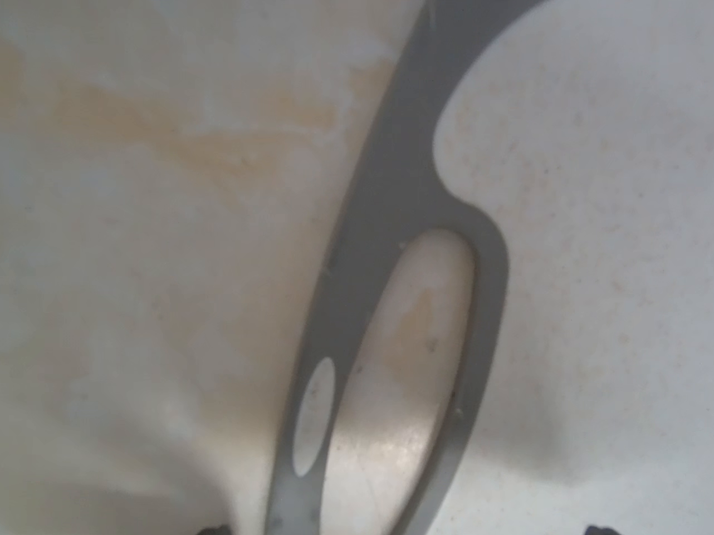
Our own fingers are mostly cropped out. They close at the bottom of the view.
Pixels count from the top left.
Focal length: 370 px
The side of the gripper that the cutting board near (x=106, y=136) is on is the left.
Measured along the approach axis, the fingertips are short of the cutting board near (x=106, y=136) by 0.7 cm.
